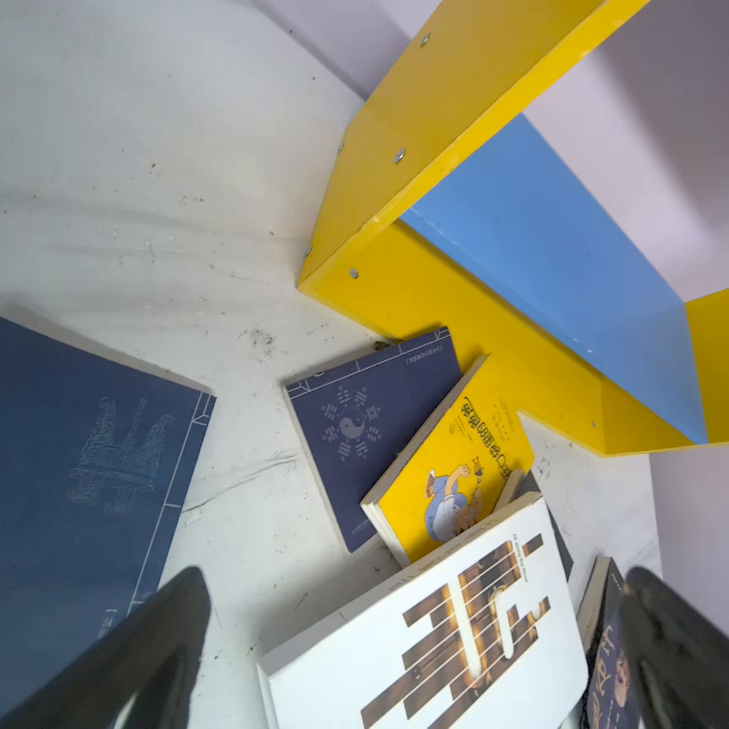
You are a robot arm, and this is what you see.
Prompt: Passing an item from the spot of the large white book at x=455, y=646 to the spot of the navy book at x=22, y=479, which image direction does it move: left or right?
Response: left

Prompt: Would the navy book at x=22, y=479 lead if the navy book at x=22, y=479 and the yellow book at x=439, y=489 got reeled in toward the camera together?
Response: yes

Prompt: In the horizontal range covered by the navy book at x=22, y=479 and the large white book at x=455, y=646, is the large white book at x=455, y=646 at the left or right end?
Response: right

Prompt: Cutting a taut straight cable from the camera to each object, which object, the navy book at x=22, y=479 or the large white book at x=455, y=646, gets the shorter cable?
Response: the navy book

